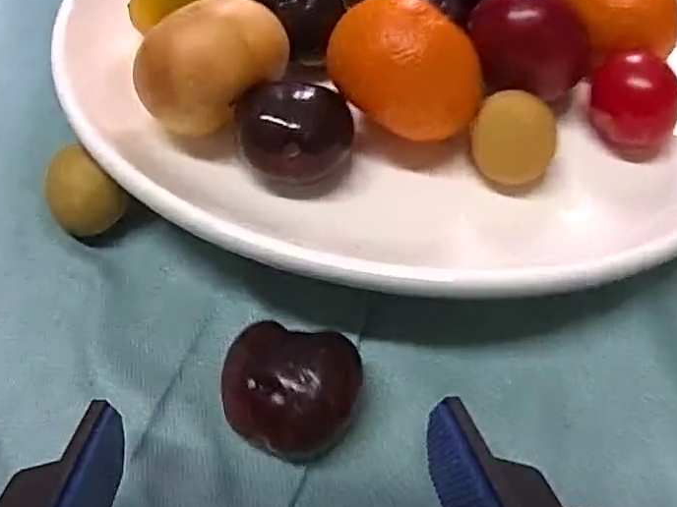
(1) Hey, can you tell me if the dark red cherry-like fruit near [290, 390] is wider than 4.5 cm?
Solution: no
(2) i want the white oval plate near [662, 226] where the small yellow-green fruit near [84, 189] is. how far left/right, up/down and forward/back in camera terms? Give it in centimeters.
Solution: left by 14.8 cm / up by 1.1 cm / forward by 3.4 cm
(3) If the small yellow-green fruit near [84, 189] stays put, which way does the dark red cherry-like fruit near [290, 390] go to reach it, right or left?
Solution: left
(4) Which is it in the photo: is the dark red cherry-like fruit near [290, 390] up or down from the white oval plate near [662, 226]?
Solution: down
